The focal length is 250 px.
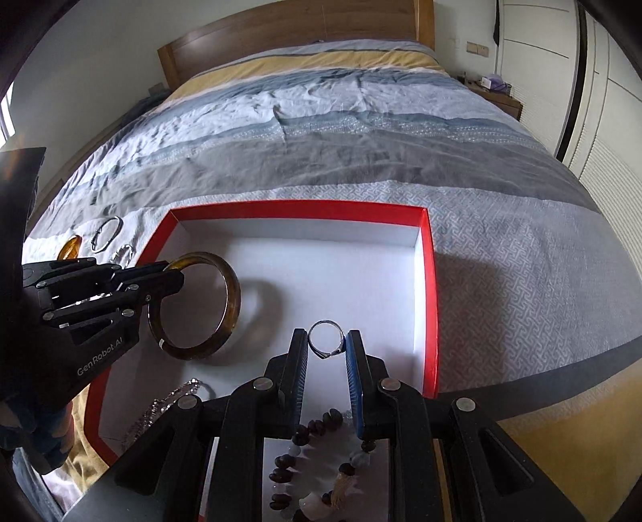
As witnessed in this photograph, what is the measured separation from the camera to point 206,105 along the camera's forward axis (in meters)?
0.637

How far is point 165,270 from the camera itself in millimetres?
152

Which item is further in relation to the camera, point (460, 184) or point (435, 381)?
point (460, 184)

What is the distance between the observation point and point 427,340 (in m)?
0.107

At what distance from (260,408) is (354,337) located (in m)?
0.054

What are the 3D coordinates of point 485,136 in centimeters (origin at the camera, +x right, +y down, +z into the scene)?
(25.8, -22.4, 29.6)

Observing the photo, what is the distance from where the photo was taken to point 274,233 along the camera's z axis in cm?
18.3

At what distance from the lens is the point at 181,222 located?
7.47 inches

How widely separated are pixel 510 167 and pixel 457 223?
17.2 centimetres

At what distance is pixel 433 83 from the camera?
55.2cm

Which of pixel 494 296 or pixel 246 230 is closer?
pixel 494 296

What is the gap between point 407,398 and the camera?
0.070m

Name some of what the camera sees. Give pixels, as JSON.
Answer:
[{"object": "dark amber bangle", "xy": [233, 297]}, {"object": "silver chain", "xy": [161, 406]}, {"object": "dark bead bracelet", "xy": [289, 462]}, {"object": "small silver ring", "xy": [321, 326]}]

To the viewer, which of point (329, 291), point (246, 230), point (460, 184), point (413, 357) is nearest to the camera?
point (413, 357)

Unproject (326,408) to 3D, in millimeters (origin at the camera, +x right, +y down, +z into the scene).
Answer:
(0, 74, 122)

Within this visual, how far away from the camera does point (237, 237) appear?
0.193m

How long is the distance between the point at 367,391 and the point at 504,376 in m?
0.099

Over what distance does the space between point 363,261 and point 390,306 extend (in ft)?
0.125
